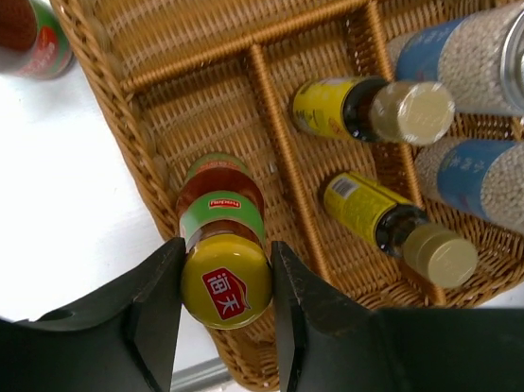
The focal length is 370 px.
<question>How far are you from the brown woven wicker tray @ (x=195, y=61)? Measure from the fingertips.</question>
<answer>138 mm</answer>
